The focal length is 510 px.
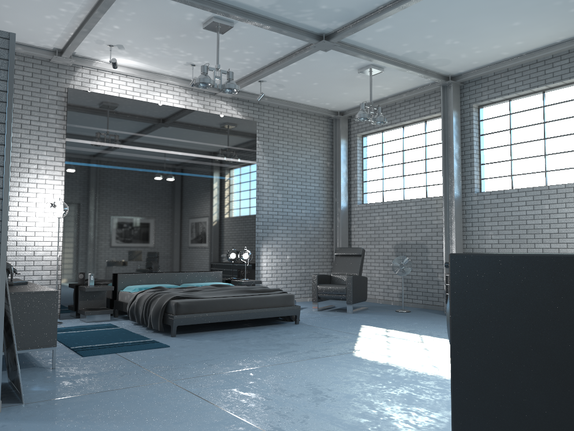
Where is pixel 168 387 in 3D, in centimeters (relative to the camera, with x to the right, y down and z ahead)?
(-90, 131, 392)

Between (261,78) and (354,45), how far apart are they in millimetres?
1789

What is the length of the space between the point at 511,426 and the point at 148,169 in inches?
331

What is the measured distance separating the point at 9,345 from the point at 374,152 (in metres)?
8.26

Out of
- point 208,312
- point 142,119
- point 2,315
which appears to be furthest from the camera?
point 142,119

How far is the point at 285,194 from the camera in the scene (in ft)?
33.8

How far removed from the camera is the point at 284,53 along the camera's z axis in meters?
7.73

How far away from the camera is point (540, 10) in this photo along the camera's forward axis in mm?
6295

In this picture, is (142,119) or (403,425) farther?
(142,119)

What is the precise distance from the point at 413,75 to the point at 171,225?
15.8 feet

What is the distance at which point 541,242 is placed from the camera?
24.8 ft

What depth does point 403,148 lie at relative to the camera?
10.1m

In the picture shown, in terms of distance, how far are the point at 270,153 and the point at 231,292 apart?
3.87 metres

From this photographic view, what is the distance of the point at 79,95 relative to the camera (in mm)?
7914

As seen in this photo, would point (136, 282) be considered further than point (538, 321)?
Yes

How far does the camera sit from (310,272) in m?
10.6

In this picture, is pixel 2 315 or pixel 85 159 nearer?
pixel 2 315

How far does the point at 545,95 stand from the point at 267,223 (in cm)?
525

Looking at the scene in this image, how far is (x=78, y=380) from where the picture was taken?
410 centimetres

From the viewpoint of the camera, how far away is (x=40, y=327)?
4450 millimetres

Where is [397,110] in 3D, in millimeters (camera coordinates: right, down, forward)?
(2161, -2037, 9965)

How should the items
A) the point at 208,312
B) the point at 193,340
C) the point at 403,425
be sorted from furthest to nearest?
1. the point at 208,312
2. the point at 193,340
3. the point at 403,425

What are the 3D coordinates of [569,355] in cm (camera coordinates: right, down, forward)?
(29, 14, 52)
